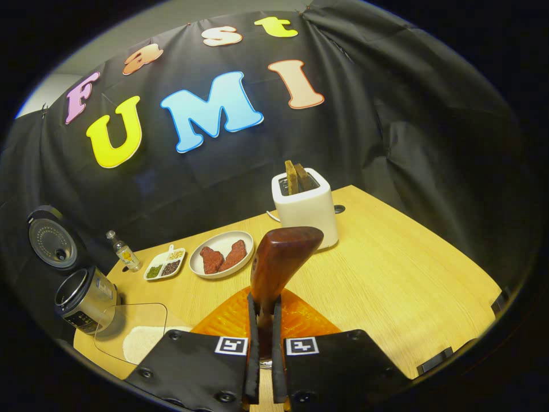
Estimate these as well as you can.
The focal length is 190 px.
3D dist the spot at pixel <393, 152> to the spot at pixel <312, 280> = 26.6 inches
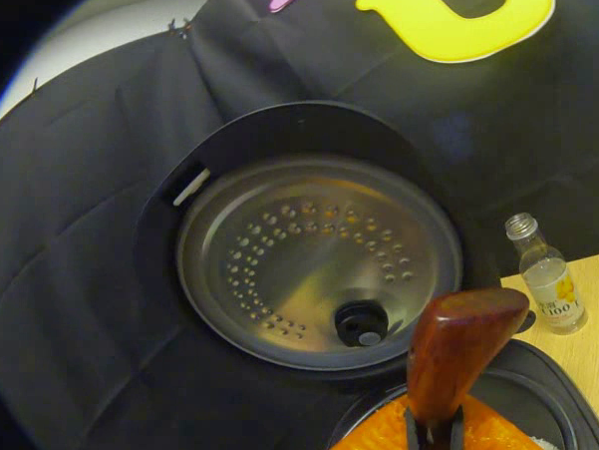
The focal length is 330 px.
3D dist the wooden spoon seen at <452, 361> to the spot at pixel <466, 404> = 1.9 inches
